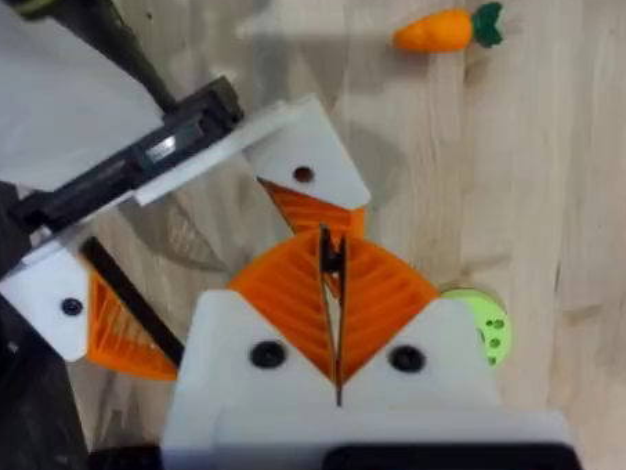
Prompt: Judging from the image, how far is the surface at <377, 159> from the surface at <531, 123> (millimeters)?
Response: 128 mm.

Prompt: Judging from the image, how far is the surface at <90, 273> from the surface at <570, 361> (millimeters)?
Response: 442 mm.

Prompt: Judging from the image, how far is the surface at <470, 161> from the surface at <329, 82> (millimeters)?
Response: 132 mm.

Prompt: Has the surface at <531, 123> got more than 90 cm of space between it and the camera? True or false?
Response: False.

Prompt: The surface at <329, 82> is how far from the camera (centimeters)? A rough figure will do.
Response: 39 cm.

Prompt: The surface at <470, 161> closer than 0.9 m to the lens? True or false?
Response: True.

